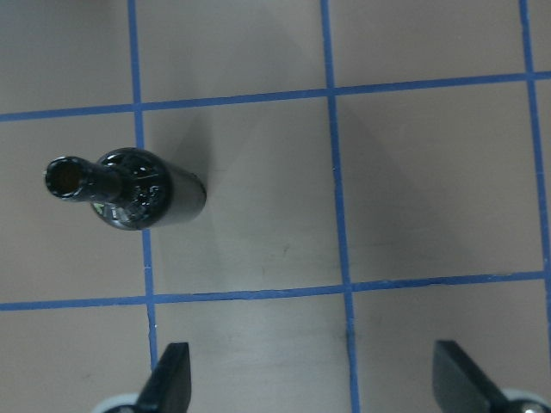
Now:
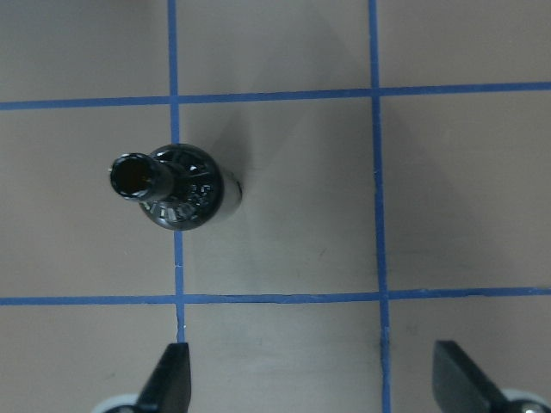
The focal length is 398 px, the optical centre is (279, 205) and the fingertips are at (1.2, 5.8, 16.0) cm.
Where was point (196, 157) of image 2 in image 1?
[146, 160]
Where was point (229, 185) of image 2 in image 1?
[185, 186]
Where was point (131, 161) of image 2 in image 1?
[64, 164]
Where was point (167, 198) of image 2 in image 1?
[115, 199]
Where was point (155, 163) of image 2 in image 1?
[94, 166]
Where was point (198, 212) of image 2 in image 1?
[149, 212]
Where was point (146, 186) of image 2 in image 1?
[79, 188]
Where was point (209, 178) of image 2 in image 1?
[158, 179]
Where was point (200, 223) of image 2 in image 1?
[150, 222]
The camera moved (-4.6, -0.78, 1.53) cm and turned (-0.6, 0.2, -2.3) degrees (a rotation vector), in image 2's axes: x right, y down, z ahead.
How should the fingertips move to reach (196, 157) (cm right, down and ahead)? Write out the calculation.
Same point in image 1: (146, 160)
Lens distortion: small
With the camera's turn undone = (146, 160) rotated by (0.6, -0.2, 2.3) degrees = (146, 150)
Parallax in x = 146 − 196 = -50 px
Pixels from centre = 146 − 279 = -133 px
Depth = (focal length × move right − pixels from centre × move ahead) ÷ parallax = (398 × (-4.6) − (-133) × 1.53) ÷ (-50) = (-1830.8 − (-203.49)) ÷ (-50) = -1627.31 ÷ (-50) = 32.5 cm
Right of the camera = (x − centre x) × depth ÷ focal length = (196 − 279) × 32.5 ÷ 398 = -6.8 cm
Down from the camera = (y − centre y) × depth ÷ focal length = (157 − 205) × 32.5 ÷ 398 = -3.9 cm
Offset = (right, down, depth) − fingertips = (-6.8, -3.9, 32.5) − (1.2, 5.8, 16.0) = (-8.0, -9.7, 16.5) cm
Between the fingers? no
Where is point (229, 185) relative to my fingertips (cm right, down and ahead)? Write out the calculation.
Same point in image 1: (185, 186)
Lens distortion: small
With the camera's turn undone = (185, 186) rotated by (0.6, -0.2, 2.3) degrees = (184, 178)
Parallax in x = 184 − 229 = -45 px
Pixels from centre = 184 − 279 = -95 px
Depth = (focal length × move right − pixels from centre × move ahead) ÷ parallax = (398 × (-4.6) − (-95) × 1.53) ÷ (-45) = (-1830.8 − (-145.35)) ÷ (-45) = -1685.45 ÷ (-45) = 37.5 cm
Right of the camera = (x − centre x) × depth ÷ focal length = (229 − 279) × 37.5 ÷ 398 = -4.7 cm
Down from the camera = (y − centre y) × depth ÷ focal length = (185 − 205) × 37.5 ÷ 398 = -1.9 cm
Offset = (right, down, depth) − fingertips = (-4.7, -1.9, 37.5) − (1.2, 5.8, 16.0) = (-5.9, -7.7, 21.5) cm
Between the fingers? no
